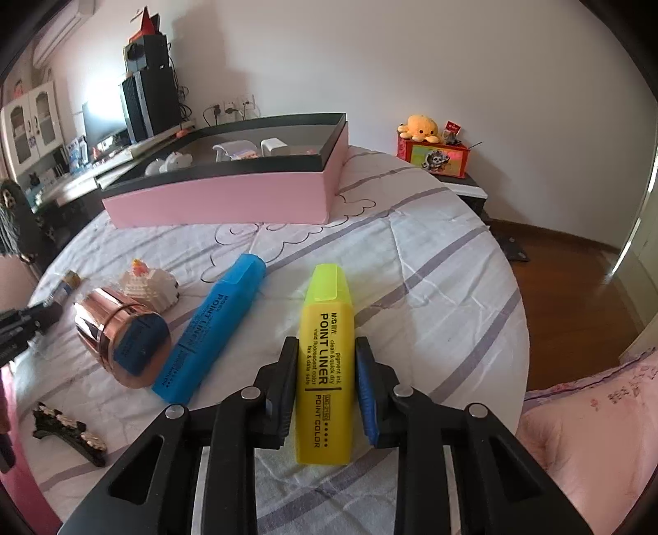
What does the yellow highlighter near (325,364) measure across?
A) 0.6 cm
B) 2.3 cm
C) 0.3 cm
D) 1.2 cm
B) 2.3 cm

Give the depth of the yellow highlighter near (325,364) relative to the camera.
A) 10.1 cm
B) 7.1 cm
A) 10.1 cm

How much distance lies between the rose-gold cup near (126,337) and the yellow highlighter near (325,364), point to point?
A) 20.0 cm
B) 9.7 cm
B) 9.7 cm

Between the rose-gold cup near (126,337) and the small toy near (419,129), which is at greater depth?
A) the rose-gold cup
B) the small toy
B) the small toy

